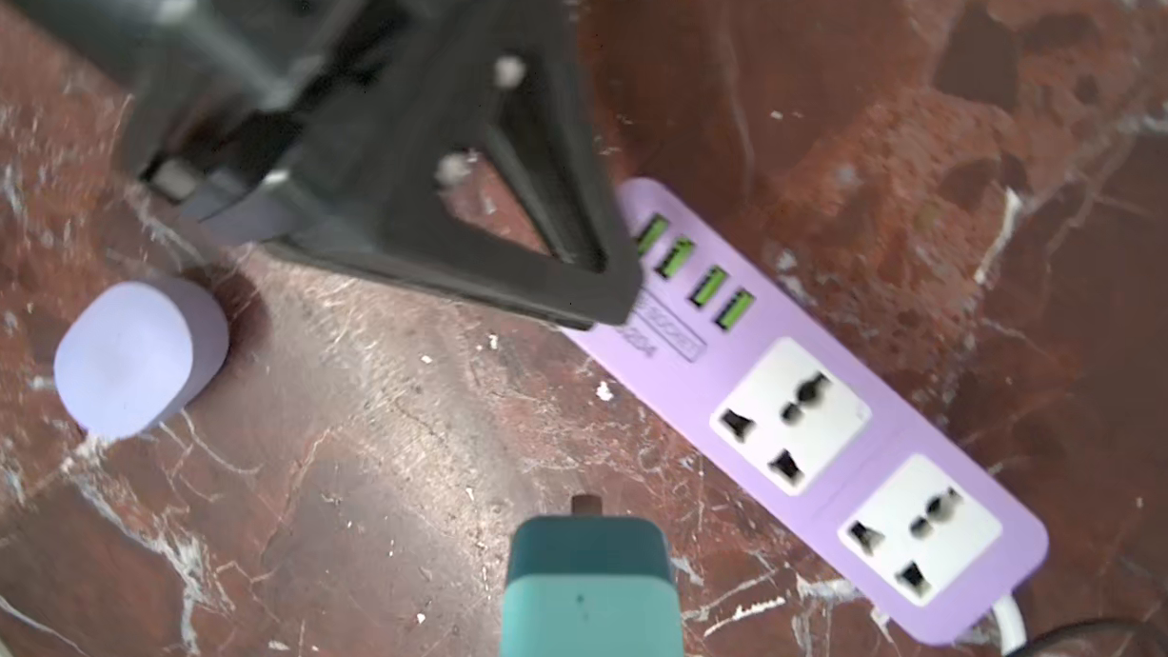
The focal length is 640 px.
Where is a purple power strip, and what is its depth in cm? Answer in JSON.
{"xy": [674, 355], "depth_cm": 18.7}
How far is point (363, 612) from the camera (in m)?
0.26
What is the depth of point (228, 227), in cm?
12.5
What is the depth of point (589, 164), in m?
0.14
